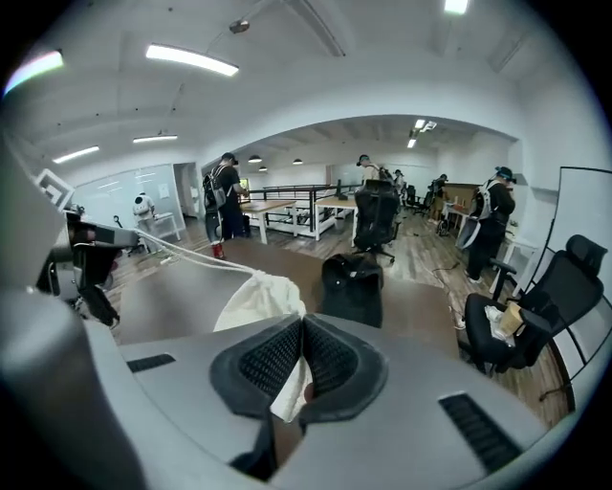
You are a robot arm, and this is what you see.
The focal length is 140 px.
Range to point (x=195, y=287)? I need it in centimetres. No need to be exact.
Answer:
48
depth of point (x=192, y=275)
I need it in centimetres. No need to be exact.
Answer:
55
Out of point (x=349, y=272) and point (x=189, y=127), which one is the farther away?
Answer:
point (x=189, y=127)
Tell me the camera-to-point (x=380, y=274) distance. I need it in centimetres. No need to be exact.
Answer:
33
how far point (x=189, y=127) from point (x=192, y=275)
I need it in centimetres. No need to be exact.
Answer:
558
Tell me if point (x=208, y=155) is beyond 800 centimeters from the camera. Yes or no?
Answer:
No
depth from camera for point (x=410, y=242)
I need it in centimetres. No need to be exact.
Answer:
249
